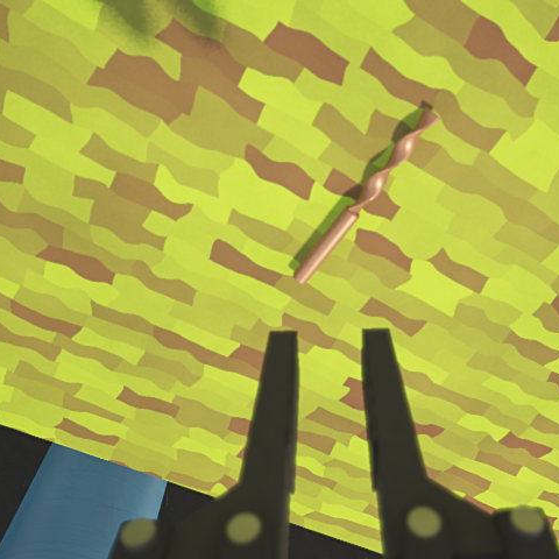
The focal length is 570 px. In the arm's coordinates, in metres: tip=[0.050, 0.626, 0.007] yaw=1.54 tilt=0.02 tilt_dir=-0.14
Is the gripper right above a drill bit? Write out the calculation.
Drill bit: at (365, 197)
Going straight down, the gripper lands at: (326, 184)
Gap right in the picture: about 0.014 m
Gap up in the picture: about -0.004 m
Picture right, in the arm's axes = (cos(yaw), sin(yaw)) = (cos(1.54), sin(1.54)) = (0.031, 1.000)
Picture up, in the arm's axes = (-sin(yaw), cos(yaw)) = (-1.000, 0.031)
Move = gap right * picture right + gap up * picture up = 0.014 * (0.031, 1.000) + (-0.004) * (-1.000, 0.031) = (0.004, 0.014) m
New position = tip + move = (0.050, 0.626) + (0.004, 0.014) = (0.054, 0.640) m
Distance to move = sqrt(0.004^2 + 0.014^2) = 0.015 m
Lined up (within 0.02 m)? 0.015 < 0.02, so yes
